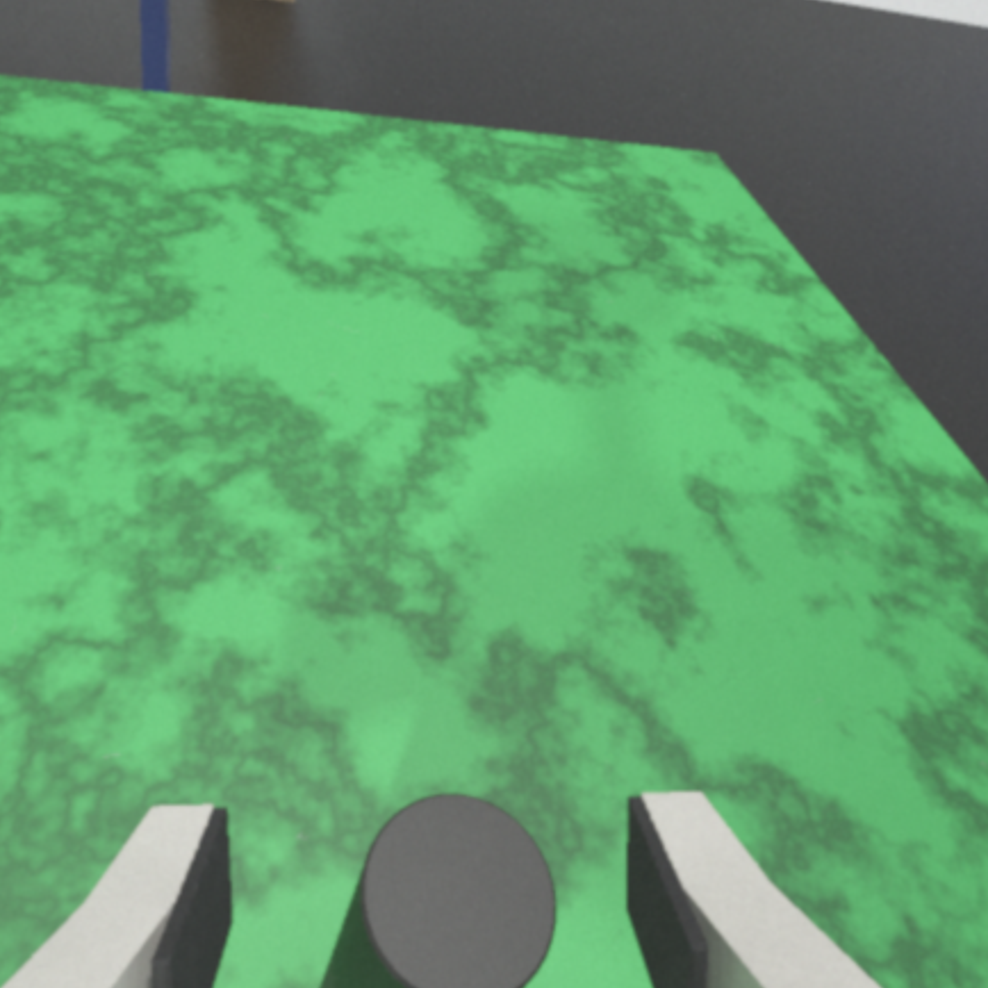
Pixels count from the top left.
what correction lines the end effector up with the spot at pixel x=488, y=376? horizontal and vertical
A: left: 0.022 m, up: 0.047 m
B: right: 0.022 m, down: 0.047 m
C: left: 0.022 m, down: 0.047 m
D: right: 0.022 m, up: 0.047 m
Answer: D
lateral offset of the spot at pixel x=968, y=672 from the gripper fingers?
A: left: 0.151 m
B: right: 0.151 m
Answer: B
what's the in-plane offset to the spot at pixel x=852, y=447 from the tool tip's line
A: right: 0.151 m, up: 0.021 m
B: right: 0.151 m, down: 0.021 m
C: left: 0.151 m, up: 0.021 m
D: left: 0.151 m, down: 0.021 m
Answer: A
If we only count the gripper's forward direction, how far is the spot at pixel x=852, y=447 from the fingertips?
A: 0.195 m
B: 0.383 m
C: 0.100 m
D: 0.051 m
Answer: A
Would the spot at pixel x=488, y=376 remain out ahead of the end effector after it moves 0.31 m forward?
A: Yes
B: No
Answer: B
